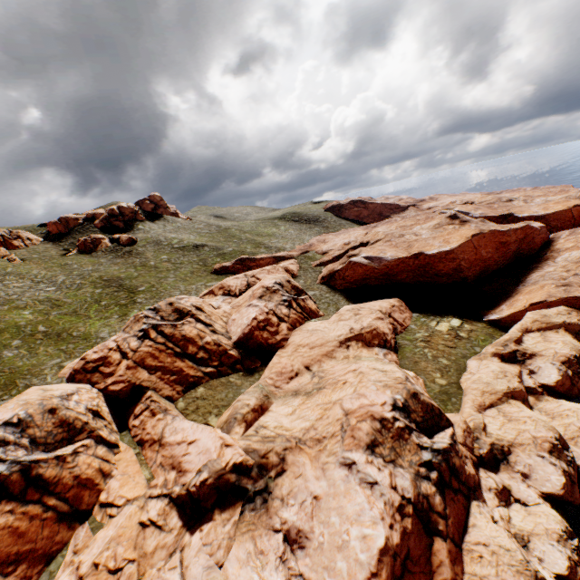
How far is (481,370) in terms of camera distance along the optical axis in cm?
3080

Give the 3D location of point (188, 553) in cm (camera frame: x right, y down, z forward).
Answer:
(-622, 1621, 1786)

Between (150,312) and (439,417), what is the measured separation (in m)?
32.0

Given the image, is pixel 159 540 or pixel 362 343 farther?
pixel 362 343

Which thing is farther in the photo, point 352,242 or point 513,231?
point 352,242

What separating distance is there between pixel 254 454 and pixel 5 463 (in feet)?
52.7

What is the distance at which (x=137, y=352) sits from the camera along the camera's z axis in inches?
1206

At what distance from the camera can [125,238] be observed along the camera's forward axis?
66812 mm

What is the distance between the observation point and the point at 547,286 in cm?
3872

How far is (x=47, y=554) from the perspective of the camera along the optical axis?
18.2 metres

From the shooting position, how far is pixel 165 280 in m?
54.3

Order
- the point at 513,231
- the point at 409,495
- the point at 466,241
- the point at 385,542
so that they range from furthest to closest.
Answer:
the point at 513,231 > the point at 466,241 > the point at 409,495 > the point at 385,542

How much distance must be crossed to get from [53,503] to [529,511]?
3193cm

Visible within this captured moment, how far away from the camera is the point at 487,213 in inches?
2677

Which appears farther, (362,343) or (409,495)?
(362,343)

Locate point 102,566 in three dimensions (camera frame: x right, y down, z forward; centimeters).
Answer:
(-1109, 1641, 1719)

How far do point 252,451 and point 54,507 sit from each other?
43.4 feet

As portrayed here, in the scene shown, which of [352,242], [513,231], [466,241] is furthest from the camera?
[352,242]

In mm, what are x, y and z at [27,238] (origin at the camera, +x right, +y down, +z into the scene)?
(-59427, -11598, 65688)

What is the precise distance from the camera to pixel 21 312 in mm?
42031

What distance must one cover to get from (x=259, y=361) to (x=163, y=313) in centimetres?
1314

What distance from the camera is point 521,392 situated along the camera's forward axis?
27.4 meters

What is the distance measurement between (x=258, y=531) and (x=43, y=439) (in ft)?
56.1
